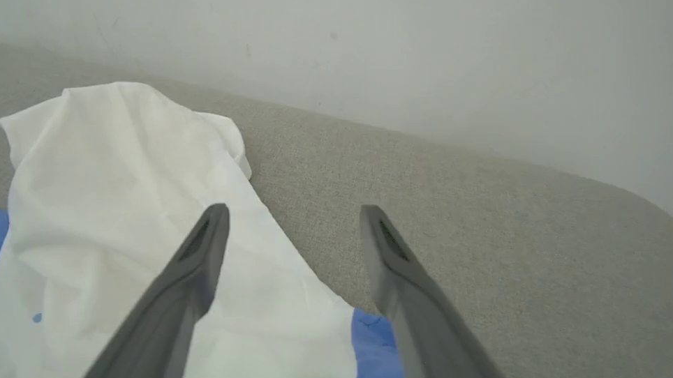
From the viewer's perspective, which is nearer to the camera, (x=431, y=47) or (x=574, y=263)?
(x=574, y=263)

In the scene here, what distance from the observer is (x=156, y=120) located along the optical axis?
0.242m

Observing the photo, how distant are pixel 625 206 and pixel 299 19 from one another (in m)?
0.447

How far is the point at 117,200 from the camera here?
0.666 feet

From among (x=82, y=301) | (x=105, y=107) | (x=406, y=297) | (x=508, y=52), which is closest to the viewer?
(x=406, y=297)

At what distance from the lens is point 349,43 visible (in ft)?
1.558

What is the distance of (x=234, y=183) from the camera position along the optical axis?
243 millimetres

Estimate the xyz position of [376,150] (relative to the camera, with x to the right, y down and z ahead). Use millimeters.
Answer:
(41, -40, 371)

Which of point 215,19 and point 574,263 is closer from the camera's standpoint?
point 574,263

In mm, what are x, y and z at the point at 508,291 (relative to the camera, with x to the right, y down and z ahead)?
(124, 74, 269)

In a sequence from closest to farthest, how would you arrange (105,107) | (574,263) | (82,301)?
(82,301), (105,107), (574,263)

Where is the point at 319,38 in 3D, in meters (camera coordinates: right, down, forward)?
(-0.024, -0.213, 0.475)

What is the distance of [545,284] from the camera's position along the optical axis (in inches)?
11.12

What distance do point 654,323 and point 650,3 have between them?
13.34 inches

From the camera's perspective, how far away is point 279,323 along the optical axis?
199mm

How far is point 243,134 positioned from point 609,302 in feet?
1.106

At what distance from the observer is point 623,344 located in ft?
0.857

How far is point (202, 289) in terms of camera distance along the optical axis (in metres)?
0.084

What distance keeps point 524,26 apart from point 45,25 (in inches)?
29.44

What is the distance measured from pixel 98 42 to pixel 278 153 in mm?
463

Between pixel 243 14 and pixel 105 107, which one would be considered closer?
pixel 105 107

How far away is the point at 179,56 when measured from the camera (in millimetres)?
529

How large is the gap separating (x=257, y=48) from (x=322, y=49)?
10.0 centimetres
